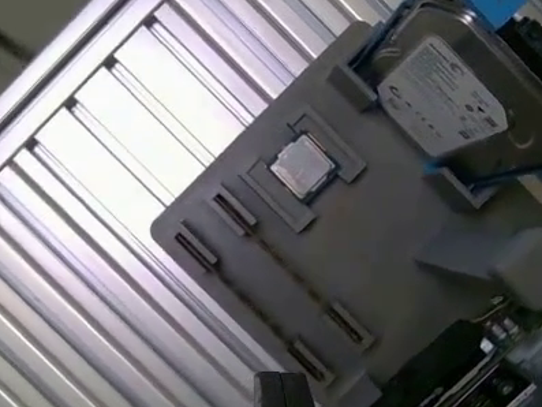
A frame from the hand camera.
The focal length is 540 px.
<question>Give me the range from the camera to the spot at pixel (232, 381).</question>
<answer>37.0 cm.</answer>
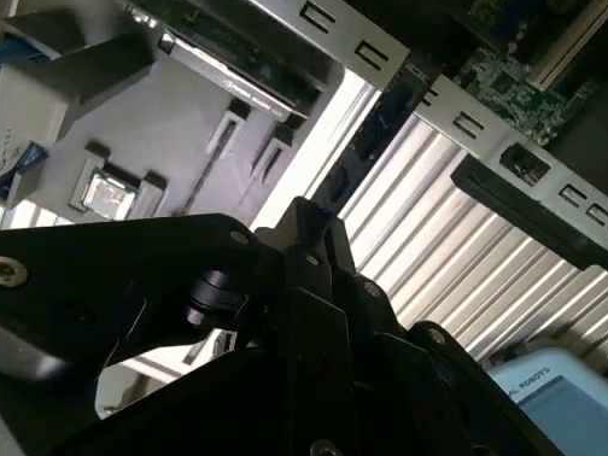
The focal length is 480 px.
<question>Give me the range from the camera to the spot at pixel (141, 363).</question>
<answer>46.6 cm.</answer>
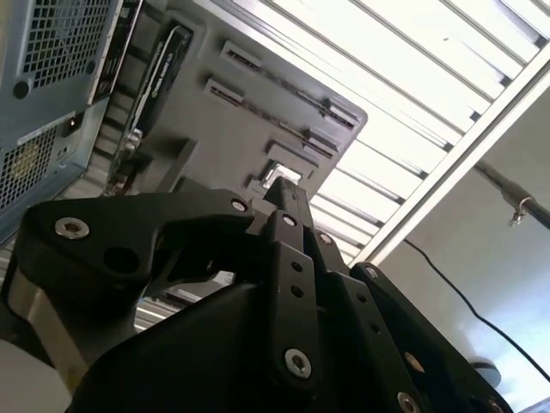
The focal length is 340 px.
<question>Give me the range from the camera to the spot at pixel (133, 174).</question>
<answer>33.8 cm.</answer>
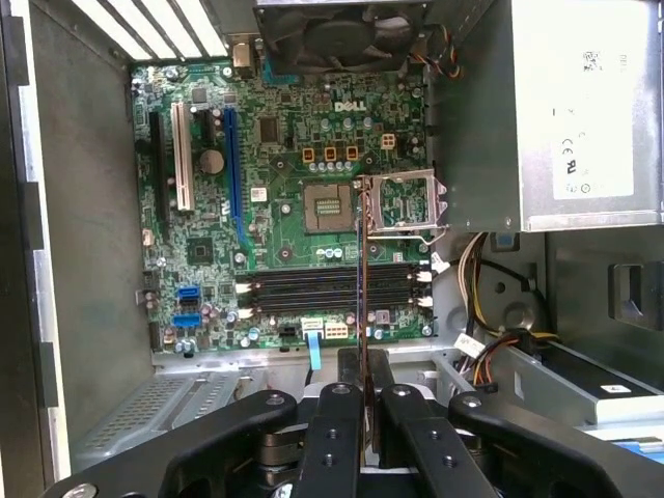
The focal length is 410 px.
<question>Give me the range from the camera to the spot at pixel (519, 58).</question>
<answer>20.8 cm.</answer>
